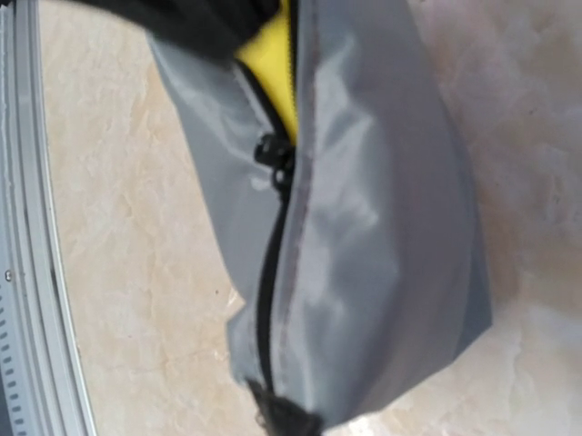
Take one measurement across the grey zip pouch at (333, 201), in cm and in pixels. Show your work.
Physical size ≈ 8.1 cm
Opposite edges: (292, 32), (384, 405)
Size in the image = √((384 - 292)² + (405 - 32)²) = 384 px
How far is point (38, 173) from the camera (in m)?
0.360
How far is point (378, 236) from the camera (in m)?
0.086
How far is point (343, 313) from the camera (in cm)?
8.4
